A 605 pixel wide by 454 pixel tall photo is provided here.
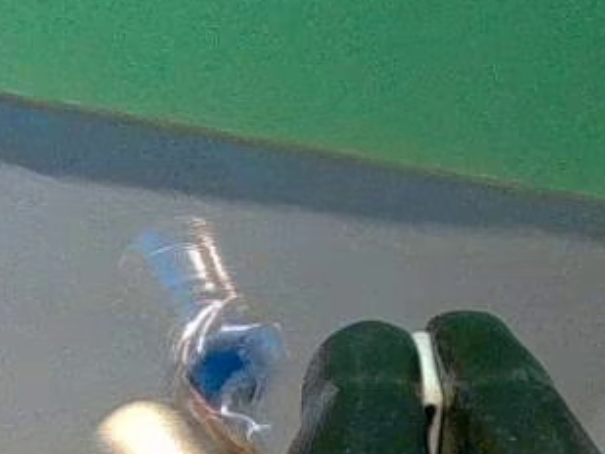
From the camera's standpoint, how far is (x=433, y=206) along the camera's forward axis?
0.952 feet

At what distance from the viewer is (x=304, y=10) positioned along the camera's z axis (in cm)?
25.0

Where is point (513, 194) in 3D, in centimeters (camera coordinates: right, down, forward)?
(7.7, -1.1, 28.5)

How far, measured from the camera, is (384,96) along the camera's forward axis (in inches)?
10.45

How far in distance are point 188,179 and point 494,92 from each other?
0.361 feet

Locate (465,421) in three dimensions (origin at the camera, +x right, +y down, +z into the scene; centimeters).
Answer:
(1.5, 1.8, 7.1)

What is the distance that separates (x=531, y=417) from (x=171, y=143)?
0.23m

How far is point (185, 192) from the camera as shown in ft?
0.96

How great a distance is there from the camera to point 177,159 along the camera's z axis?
0.28 metres

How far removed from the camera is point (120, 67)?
265 mm

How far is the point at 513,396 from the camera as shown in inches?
2.82

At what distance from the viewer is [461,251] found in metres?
0.30

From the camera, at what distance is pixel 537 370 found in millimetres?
78

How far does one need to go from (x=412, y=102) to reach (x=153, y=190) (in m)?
0.10

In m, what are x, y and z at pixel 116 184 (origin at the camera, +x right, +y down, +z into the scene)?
(-0.066, -0.014, 0.291)
